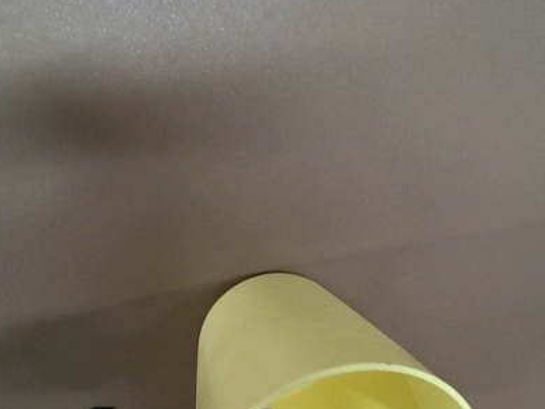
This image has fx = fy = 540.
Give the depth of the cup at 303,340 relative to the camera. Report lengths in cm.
15.5 centimetres.
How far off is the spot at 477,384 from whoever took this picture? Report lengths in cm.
It's about 25.1 centimetres away.
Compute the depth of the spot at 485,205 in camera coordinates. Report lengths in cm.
About 22.4 centimetres.
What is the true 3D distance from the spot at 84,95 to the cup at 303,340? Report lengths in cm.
Looks like 10.6 centimetres.
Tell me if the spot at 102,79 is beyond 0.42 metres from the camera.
No.
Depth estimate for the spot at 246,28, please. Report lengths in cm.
18.2 centimetres from the camera.
